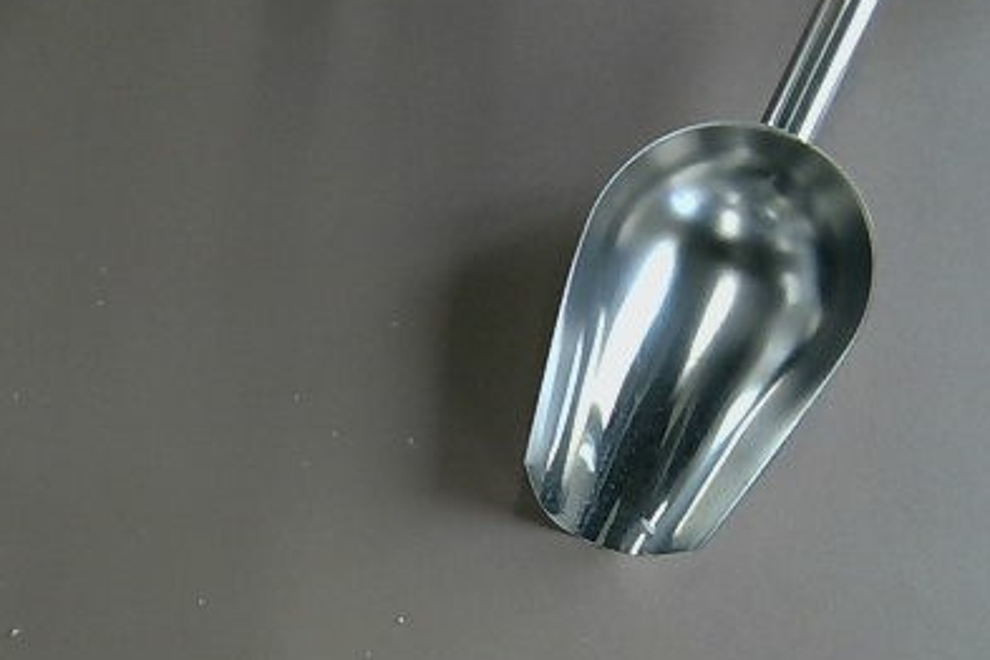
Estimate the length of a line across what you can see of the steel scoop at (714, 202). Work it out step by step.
Actual size ~ 8.6 cm
Opposite edges: (616, 176), (869, 243)
Size in pixels = sqrt((869 - 616)**2 + (243 - 176)**2) = 262 px
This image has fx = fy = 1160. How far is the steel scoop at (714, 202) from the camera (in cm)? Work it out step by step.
Distance from the camera = focal length * actual size / size in pixels = 1160 * 8.6 / 262 = 38.1 cm
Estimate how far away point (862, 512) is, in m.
0.42
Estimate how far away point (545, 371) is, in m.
0.42
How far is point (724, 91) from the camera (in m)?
0.43
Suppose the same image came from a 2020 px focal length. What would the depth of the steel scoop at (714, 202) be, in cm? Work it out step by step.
Distance from the camera = focal length * actual size / size in pixels = 2020 * 8.6 / 262 = 66.3 cm
